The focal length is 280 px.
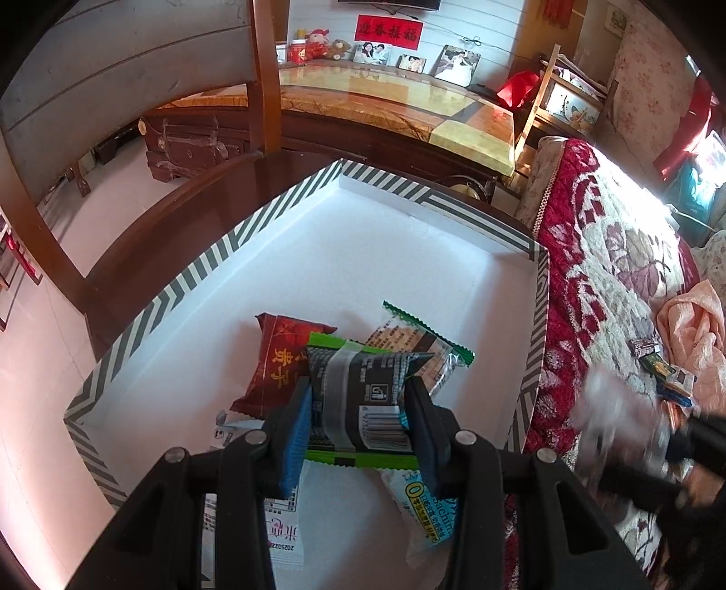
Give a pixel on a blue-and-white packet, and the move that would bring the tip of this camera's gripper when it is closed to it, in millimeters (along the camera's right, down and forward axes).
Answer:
(427, 513), offset (31, 56, -30)

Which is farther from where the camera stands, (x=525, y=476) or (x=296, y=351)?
(x=296, y=351)

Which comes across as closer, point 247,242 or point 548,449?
point 548,449

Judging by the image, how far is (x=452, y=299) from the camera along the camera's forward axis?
0.206 metres

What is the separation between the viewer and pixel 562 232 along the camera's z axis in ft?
1.112

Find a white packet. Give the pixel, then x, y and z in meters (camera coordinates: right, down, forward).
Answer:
[282, 531], at (-0.036, 0.103, 0.098)

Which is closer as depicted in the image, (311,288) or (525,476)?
(525,476)

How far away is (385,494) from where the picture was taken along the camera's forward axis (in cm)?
12.5

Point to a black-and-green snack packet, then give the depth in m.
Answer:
(363, 372), 0.109 m

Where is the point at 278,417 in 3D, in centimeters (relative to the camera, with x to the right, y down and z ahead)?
(-2.8, 3.7, 9.0)

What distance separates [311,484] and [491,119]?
90.2 centimetres

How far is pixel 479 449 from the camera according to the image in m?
0.070

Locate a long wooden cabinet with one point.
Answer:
[409,105]

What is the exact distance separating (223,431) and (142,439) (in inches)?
2.72

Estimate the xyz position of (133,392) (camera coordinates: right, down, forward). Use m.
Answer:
(-0.149, 0.053, 0.134)

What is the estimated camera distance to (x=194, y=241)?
22.2 centimetres

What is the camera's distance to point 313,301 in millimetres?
193

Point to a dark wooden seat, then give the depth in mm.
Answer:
(150, 236), 221 mm

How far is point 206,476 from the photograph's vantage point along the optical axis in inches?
2.50

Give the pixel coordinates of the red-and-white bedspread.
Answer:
[613,254]

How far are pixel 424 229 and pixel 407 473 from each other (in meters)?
0.210

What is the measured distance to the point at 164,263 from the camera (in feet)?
0.673

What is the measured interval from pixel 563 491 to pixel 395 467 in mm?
68
